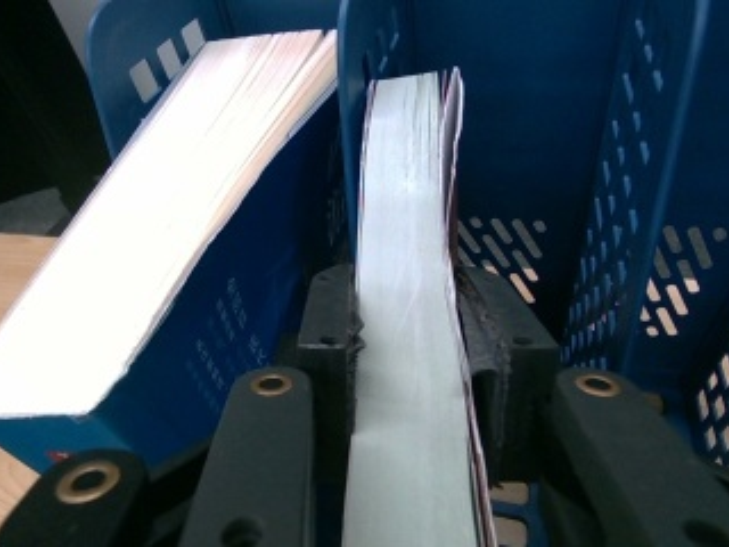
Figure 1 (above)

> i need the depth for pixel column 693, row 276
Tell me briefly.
Depth: 258 millimeters.
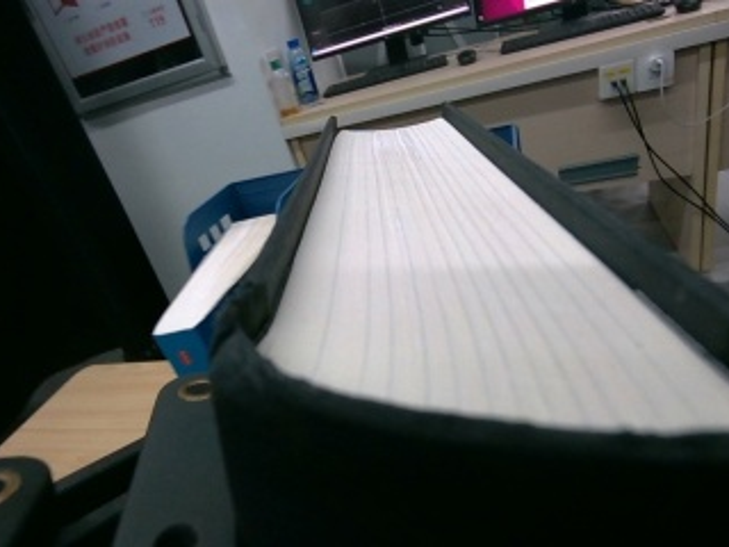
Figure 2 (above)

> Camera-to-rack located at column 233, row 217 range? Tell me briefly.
Approximately 438 millimeters.
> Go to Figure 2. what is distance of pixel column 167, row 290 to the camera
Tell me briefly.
Depth: 1986 millimeters.
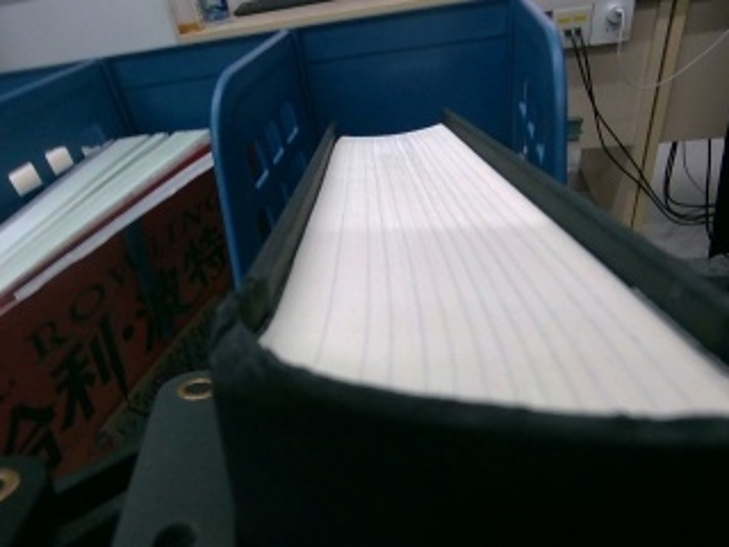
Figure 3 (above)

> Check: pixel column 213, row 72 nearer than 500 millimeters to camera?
yes
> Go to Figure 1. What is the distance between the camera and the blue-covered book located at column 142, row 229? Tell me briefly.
Close to 116 millimeters.
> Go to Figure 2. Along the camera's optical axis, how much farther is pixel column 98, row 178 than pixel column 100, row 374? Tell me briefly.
Pixel column 98, row 178 is 802 millimeters farther back.
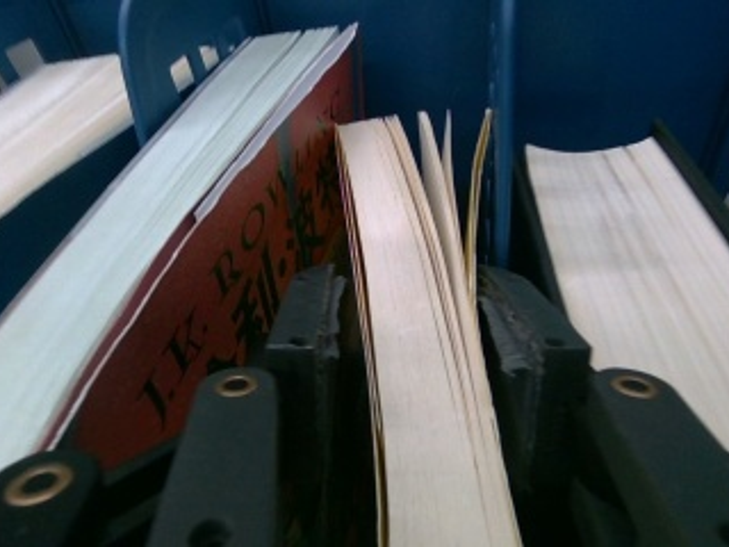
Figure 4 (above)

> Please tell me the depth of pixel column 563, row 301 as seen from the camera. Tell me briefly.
It's 103 millimeters away.
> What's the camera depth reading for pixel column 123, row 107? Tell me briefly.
I'd estimate 136 millimeters.
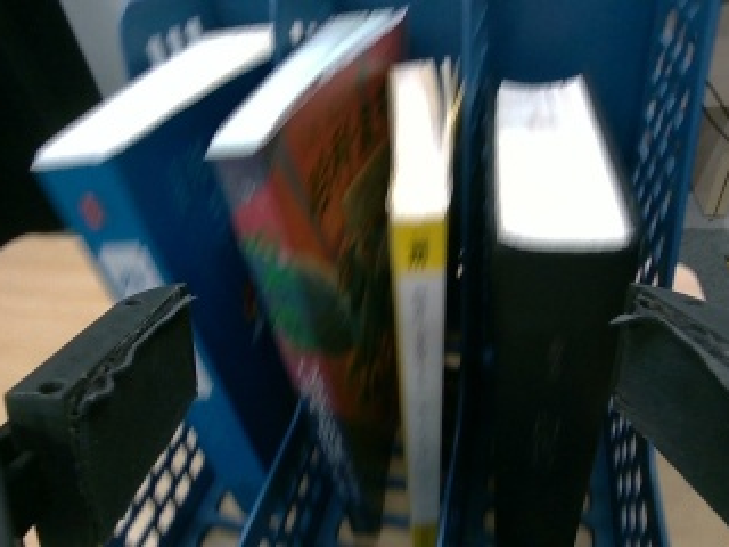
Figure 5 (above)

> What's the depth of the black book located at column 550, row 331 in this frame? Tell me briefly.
Around 151 millimeters.
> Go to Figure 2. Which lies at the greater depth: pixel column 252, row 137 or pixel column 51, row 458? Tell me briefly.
Probably pixel column 252, row 137.
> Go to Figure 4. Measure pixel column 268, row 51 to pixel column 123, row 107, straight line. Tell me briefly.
Approximately 47 millimeters.
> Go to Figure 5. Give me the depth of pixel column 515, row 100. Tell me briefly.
About 227 millimeters from the camera.
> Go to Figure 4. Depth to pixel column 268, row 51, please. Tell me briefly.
Maybe 154 millimeters.
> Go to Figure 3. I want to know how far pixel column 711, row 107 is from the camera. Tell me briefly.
That's 1186 millimeters.
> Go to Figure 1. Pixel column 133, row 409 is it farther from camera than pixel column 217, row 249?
no
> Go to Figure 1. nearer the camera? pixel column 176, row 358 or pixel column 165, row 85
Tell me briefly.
Pixel column 176, row 358 is closest.
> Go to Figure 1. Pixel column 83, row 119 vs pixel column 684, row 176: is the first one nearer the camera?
no
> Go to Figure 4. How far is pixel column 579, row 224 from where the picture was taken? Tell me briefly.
That's 123 millimeters.
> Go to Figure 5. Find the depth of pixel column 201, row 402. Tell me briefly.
Maybe 231 millimeters.
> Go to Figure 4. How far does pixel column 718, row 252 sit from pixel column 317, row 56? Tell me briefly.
Around 114 millimeters.
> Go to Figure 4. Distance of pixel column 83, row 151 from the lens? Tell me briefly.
Roughly 118 millimeters.
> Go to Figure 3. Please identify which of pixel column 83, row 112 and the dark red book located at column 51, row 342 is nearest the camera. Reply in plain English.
Looks like the dark red book located at column 51, row 342.
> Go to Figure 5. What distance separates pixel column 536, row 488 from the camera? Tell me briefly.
That's 201 millimeters.
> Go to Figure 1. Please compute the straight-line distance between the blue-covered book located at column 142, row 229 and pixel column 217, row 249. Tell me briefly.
Estimated: 19 millimeters.
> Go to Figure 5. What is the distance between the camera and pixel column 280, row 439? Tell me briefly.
Roughly 289 millimeters from the viewpoint.
